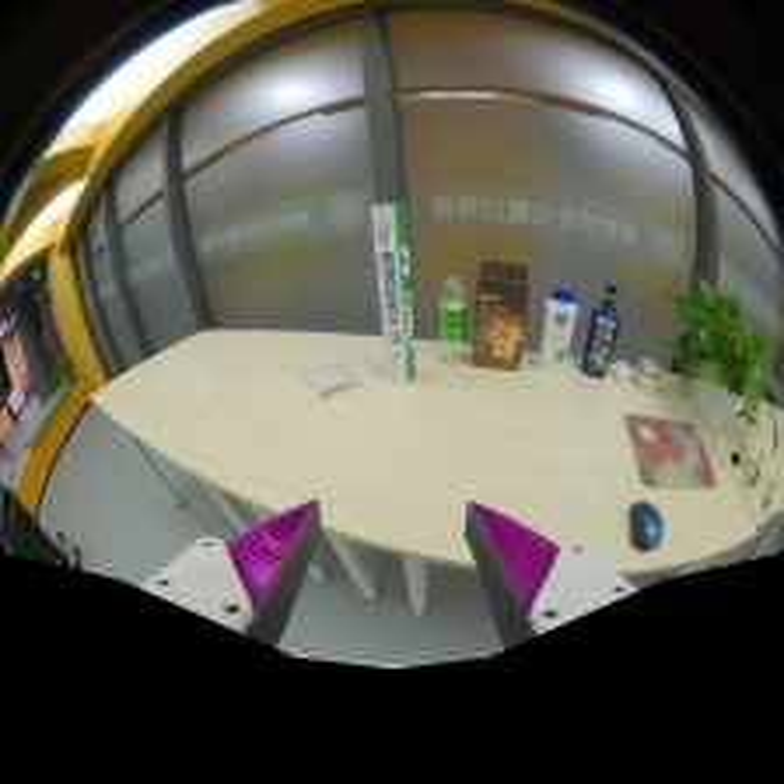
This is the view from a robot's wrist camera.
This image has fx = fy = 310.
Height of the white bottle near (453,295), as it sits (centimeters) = 20.7
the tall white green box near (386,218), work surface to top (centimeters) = 37.4
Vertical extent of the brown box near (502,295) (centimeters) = 24.2
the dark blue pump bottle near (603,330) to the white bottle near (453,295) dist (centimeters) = 37.0
